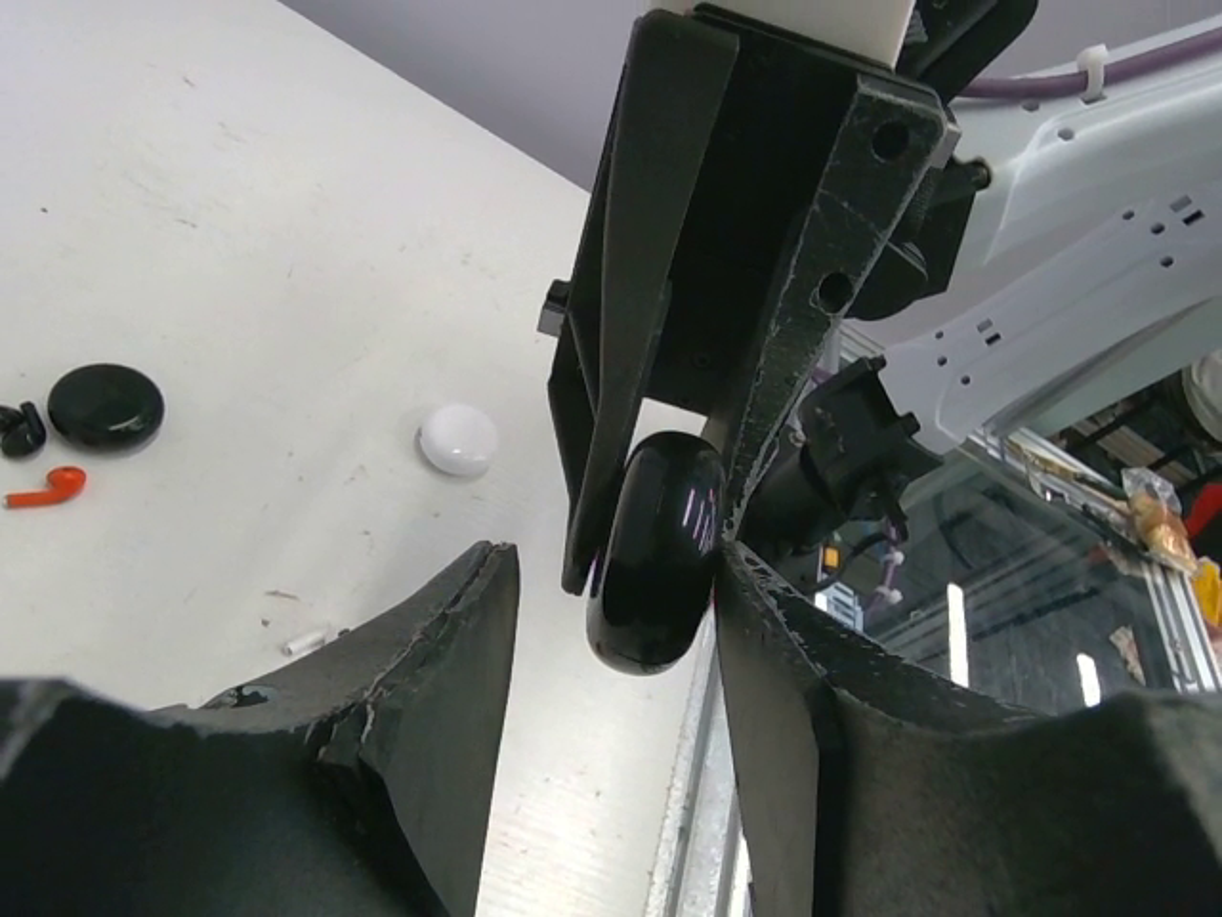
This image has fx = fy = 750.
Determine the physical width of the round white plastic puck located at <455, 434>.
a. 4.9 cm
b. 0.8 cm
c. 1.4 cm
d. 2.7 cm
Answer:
a
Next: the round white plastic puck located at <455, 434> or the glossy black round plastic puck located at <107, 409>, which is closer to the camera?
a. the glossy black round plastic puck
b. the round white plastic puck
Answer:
a
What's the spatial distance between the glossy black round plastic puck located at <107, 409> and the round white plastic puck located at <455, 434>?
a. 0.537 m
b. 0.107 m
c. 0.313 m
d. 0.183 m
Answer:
d
